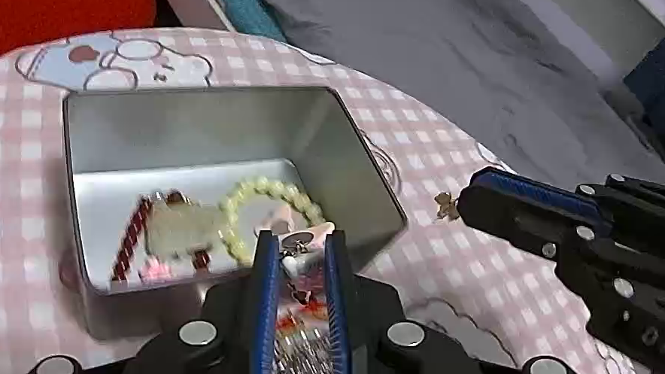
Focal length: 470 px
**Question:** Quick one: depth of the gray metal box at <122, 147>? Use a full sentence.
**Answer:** Looking through the camera, the gray metal box at <122, 147> is about 22.7cm away.

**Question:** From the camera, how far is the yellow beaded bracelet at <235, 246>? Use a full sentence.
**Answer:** The yellow beaded bracelet at <235, 246> is at a depth of 23.6cm.

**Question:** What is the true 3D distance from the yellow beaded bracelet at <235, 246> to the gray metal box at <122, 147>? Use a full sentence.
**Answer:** The estimated distance from the gray metal box at <122, 147> to the yellow beaded bracelet at <235, 246> is 7.8cm.

